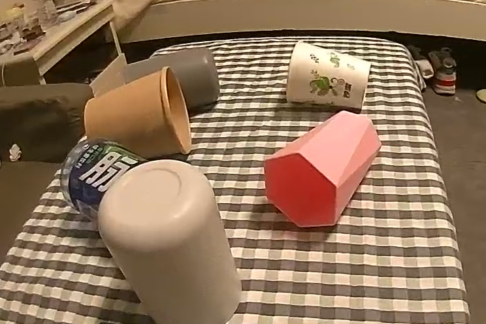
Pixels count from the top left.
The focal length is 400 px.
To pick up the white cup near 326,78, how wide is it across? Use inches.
3.2 in
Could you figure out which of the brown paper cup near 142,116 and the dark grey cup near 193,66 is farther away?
The dark grey cup
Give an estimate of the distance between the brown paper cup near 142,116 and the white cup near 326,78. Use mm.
186 mm
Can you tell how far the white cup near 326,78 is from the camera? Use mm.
394 mm
